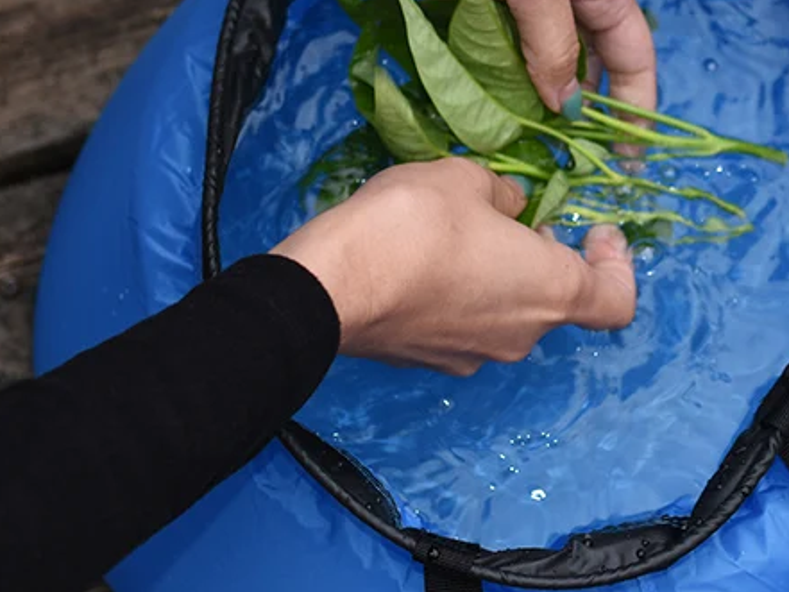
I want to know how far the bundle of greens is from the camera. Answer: The bundle of greens sits about 0.895 m away.
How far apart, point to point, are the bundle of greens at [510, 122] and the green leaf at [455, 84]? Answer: About 0.043 m, straight-line.
